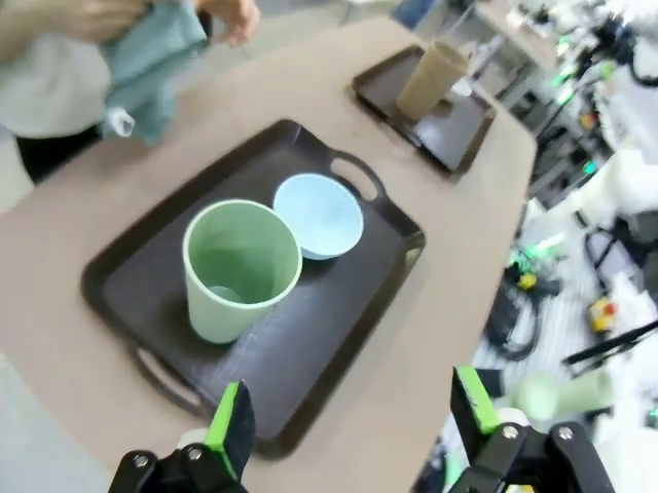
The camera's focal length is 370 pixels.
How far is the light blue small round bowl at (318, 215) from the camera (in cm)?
45.8
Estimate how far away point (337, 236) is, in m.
0.446
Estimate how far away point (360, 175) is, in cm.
57.7
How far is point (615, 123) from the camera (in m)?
1.971
